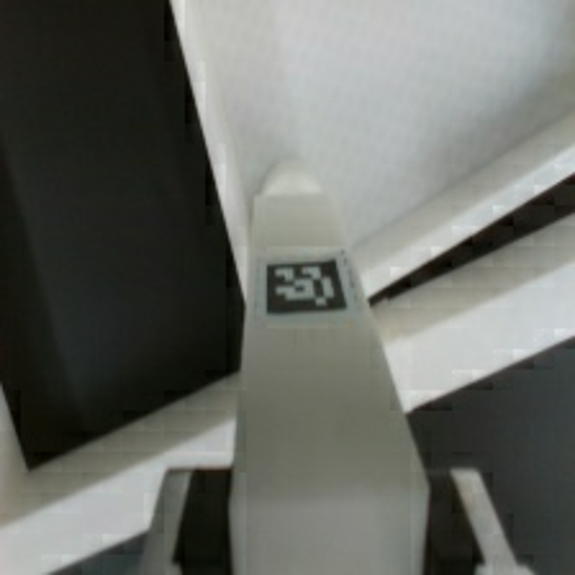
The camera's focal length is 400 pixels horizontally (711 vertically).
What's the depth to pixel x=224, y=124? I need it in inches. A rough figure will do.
7 inches
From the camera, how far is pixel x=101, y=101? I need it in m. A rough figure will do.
0.19 metres
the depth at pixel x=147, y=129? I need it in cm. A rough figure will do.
19 centimetres
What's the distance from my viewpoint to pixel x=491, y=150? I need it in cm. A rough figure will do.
19 centimetres
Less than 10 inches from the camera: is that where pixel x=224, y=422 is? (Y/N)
Y
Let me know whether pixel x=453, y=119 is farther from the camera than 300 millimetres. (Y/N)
N
